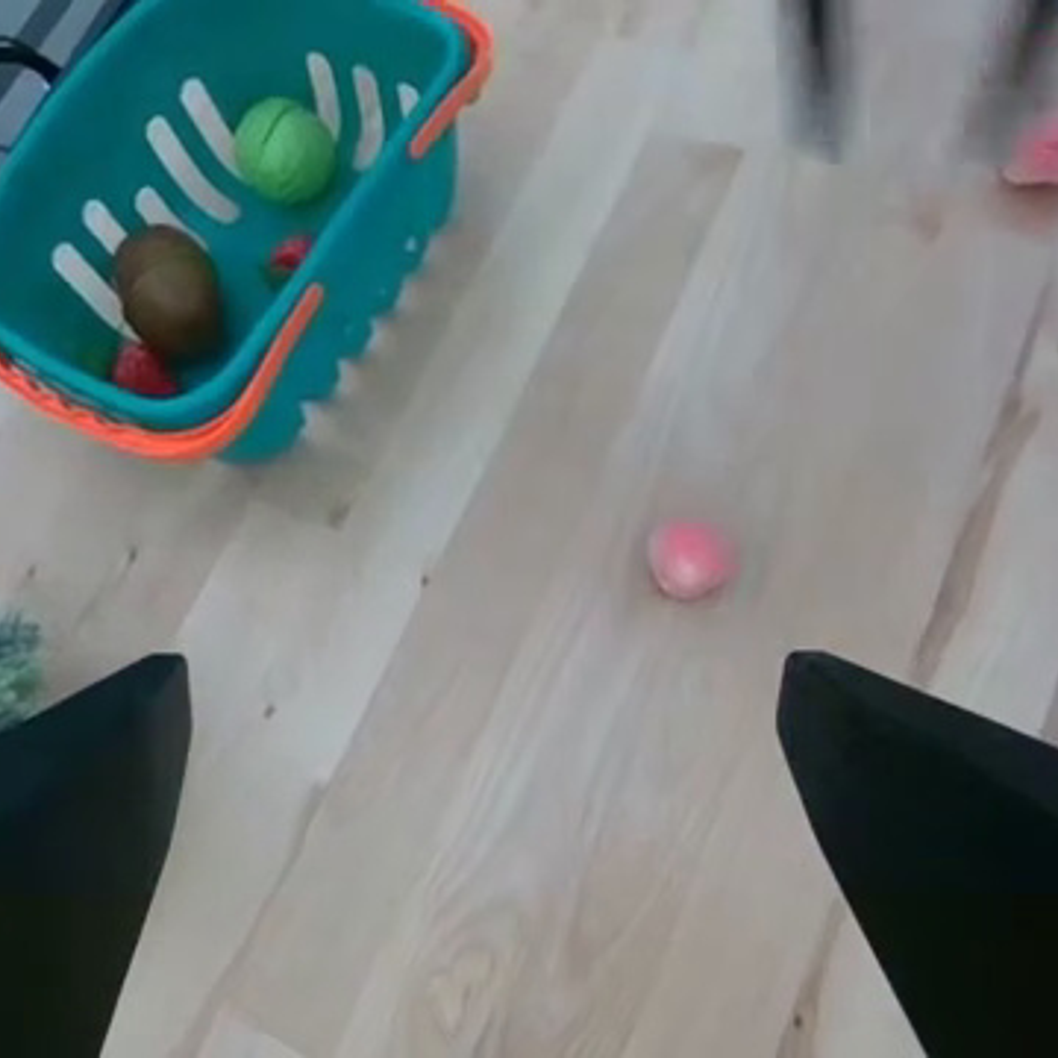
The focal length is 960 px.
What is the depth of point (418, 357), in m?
0.446
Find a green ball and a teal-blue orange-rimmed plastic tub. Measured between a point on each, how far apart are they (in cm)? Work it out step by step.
Green ball: at (286, 145), depth ~ 45.7 cm
Teal-blue orange-rimmed plastic tub: at (121, 163), depth ~ 44.5 cm
Offset across the image ~ 7.7 cm
Depth offset = 45.7 - 44.5 = 1.2 cm
Distance = sqrt(offset across the image**2 + depth offset**2) = sqrt(7.7**2 + 1.2**2) = 7.8 cm
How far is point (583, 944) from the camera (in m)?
0.350
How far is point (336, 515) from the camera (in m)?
0.427
